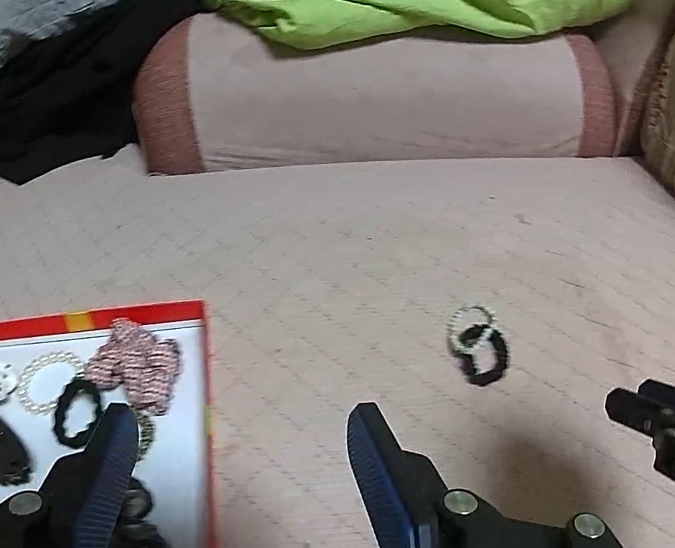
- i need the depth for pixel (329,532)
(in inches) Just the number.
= 10.6
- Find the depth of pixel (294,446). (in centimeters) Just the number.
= 32.0
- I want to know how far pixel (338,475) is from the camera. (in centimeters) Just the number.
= 30.4
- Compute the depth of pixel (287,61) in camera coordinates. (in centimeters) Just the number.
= 59.5
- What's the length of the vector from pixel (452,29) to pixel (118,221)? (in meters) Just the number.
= 0.557
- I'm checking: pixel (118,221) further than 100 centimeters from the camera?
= No
